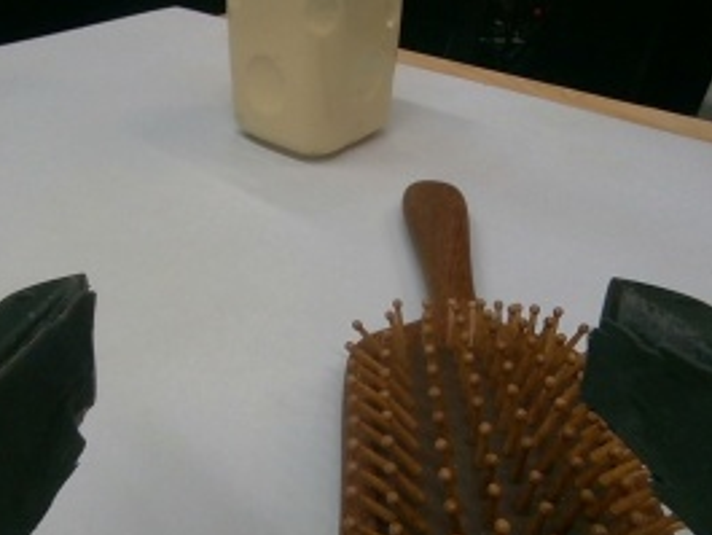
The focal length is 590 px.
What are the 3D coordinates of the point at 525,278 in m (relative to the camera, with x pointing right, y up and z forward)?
(0.073, -0.005, 0.267)

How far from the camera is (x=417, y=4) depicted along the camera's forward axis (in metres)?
1.678

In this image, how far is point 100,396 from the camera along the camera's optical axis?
0.193 meters

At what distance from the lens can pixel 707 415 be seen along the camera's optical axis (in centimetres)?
7.2

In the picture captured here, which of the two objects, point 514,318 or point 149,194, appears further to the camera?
point 149,194

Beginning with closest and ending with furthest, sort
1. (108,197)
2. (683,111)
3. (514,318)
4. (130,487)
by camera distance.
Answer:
(130,487) < (514,318) < (108,197) < (683,111)

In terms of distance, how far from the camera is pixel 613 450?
0.159 metres

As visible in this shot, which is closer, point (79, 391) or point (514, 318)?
point (79, 391)

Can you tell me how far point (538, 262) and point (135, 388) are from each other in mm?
184

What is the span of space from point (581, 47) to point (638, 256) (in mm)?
1712

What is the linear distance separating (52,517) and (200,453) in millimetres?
46

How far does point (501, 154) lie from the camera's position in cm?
37.2

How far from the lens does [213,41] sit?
55.1 centimetres

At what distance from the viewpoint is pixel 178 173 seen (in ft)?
1.082

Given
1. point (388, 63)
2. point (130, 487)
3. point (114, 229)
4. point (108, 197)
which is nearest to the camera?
point (130, 487)

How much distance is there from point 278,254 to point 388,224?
60 mm

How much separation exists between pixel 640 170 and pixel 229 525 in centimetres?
31.0

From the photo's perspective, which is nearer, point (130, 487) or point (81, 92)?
point (130, 487)

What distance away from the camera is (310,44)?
1.003 feet

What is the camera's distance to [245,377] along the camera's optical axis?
0.207 m

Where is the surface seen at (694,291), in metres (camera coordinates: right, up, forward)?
(0.142, -0.010, 0.267)

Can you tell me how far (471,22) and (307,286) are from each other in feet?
5.804

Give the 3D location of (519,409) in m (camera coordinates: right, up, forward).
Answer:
(0.046, -0.041, 0.173)
